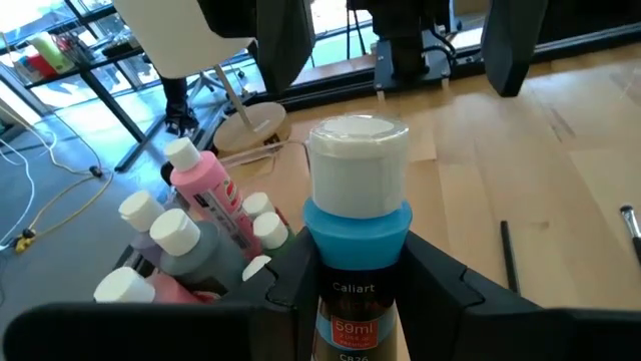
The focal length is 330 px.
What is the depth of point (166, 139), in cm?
264.0
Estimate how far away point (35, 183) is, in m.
2.804
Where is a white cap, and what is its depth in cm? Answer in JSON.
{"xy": [174, 232], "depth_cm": 22.1}
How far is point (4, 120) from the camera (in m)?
3.700
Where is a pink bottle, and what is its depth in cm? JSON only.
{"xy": [201, 181], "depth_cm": 31.2}
